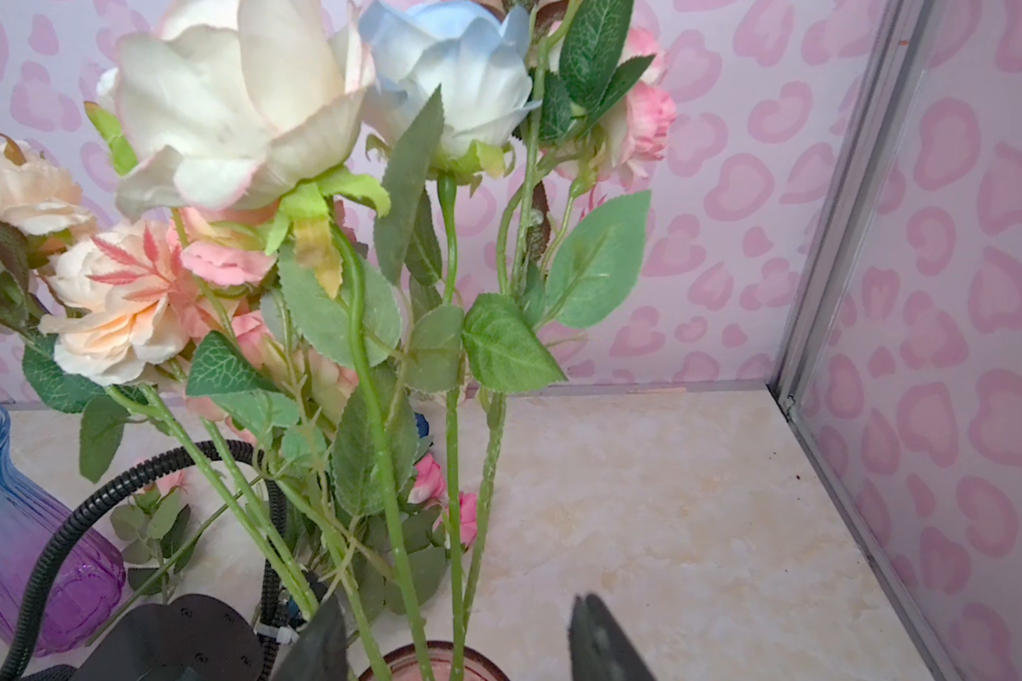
**Give the depth of the leaf @ (x=597, y=262) relative to the camera.**
Somewhere near 19.2 centimetres.

**1.7 centimetres: is the leaf @ (x=597, y=262) wider than that? True or false?**
true

**What's the distance from my viewpoint to the vase @ (x=1, y=525)?**
Close to 42.6 centimetres.

**The pale blue rose @ (x=447, y=45) is how far from the leaf @ (x=597, y=262)?**
About 8.7 centimetres apart.

